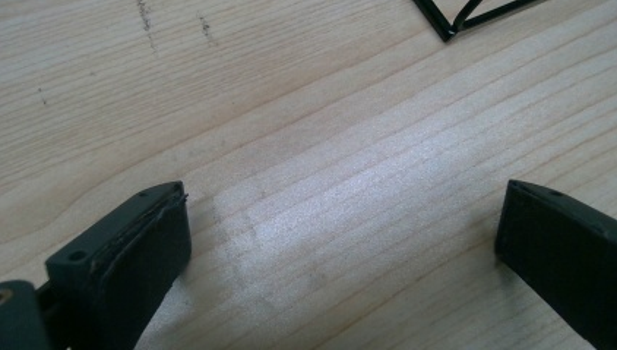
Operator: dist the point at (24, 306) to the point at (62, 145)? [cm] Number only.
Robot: 8.5
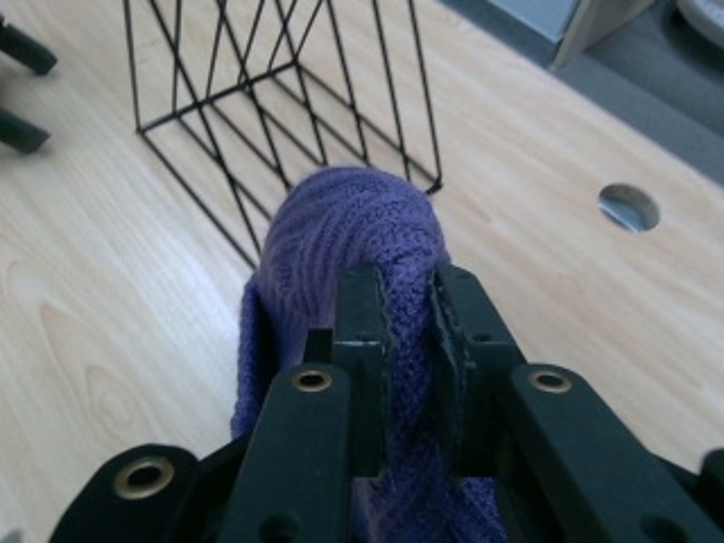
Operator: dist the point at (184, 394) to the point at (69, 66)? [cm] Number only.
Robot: 33.2
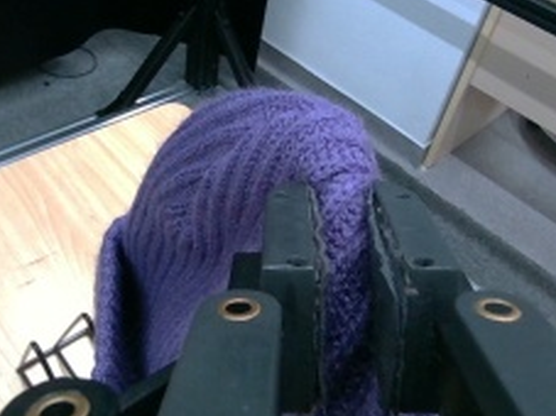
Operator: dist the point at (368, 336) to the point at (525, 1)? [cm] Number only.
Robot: 101.7
